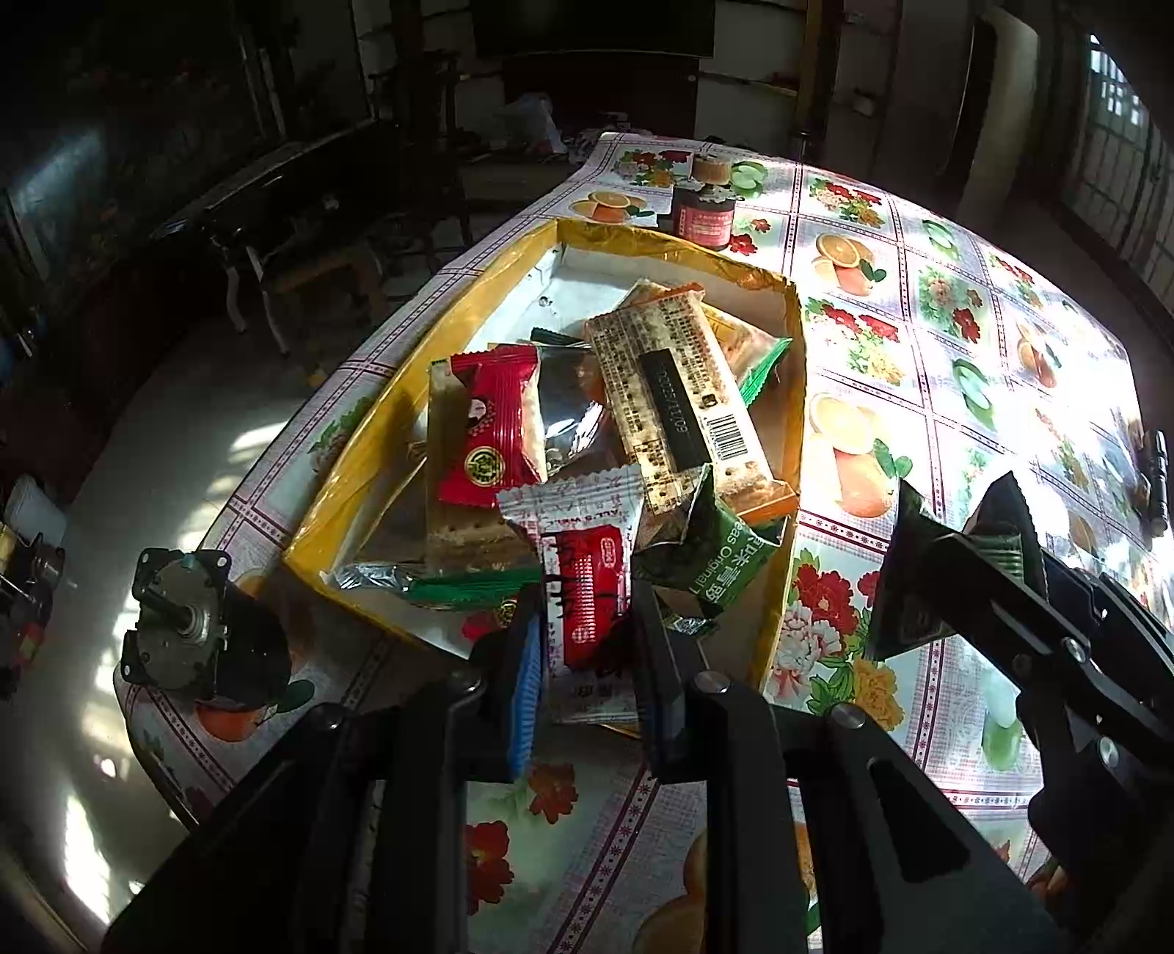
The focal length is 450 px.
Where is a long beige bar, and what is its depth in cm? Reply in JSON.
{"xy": [683, 395], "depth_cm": 18.7}
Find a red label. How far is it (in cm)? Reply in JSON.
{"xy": [705, 216], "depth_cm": 32.7}
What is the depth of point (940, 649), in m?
0.161
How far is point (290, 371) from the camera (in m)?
1.407
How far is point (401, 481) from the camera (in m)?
0.197
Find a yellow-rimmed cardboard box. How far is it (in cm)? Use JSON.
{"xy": [367, 441], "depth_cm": 18.8}
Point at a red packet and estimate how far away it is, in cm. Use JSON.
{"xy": [493, 425], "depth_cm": 15.4}
